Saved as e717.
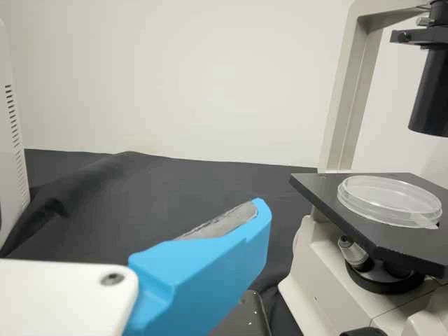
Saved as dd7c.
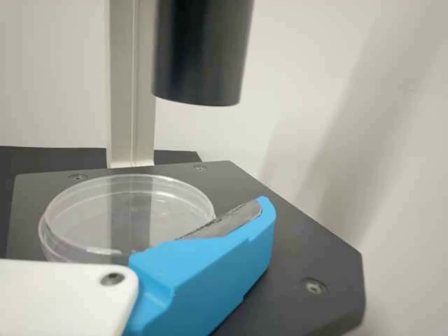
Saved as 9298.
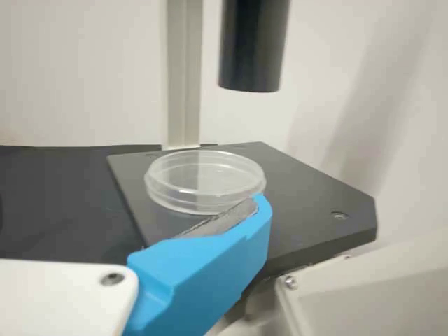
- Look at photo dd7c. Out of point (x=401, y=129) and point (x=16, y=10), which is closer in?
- Point (x=401, y=129)
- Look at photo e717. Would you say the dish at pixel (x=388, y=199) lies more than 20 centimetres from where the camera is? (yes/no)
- Yes
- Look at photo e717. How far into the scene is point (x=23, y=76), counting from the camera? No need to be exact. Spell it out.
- Ninety-five centimetres
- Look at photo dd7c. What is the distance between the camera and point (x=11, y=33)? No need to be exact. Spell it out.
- Fifty-six centimetres
